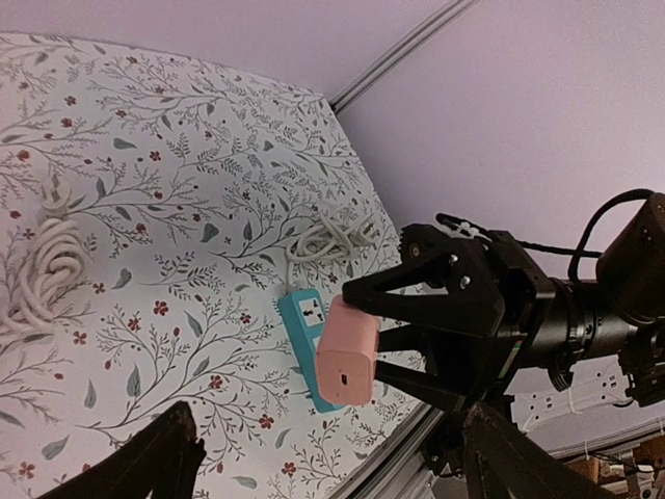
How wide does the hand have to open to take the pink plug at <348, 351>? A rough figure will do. Probably around 3 centimetres.
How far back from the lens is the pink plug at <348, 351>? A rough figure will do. About 16 centimetres.
